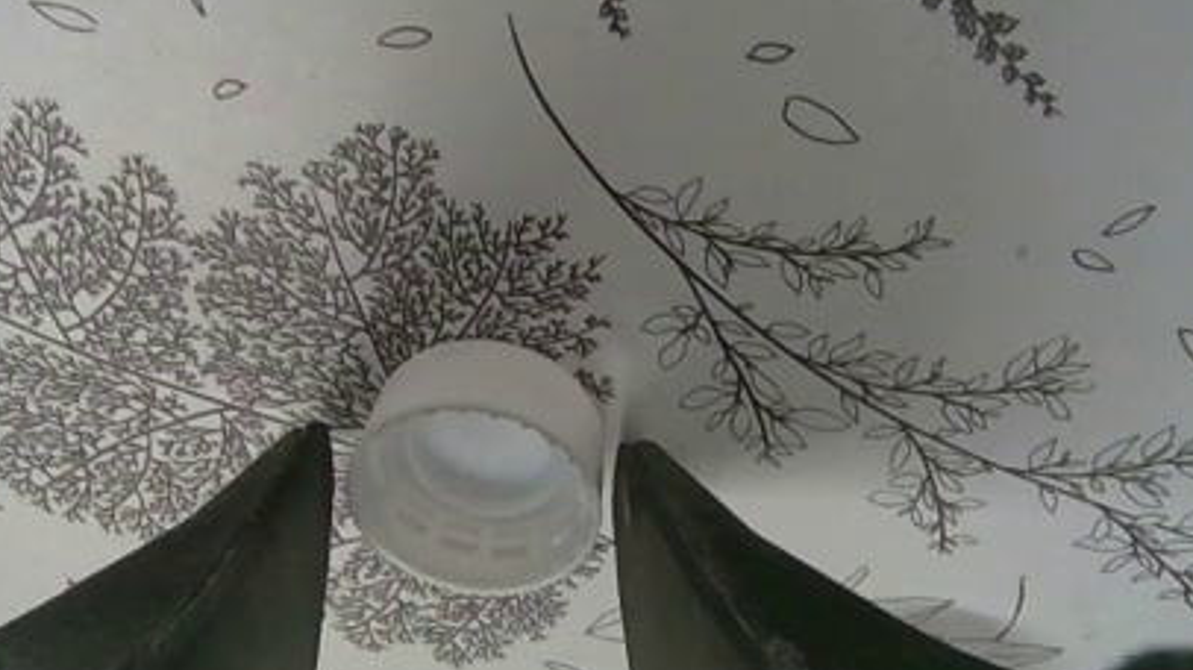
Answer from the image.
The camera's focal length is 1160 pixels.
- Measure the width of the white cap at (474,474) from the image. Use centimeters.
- 3.0 cm.
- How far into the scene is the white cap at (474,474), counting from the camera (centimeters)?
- 15.0 cm.
